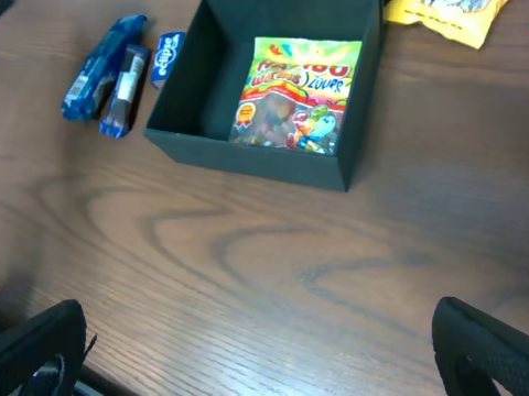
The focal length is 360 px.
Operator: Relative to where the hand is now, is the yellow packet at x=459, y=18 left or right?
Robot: right
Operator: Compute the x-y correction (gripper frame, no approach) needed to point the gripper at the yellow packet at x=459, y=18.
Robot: Shift 202 millimeters right and 86 millimeters up.
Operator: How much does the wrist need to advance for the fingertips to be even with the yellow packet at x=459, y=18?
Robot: Around 323 millimeters forward.
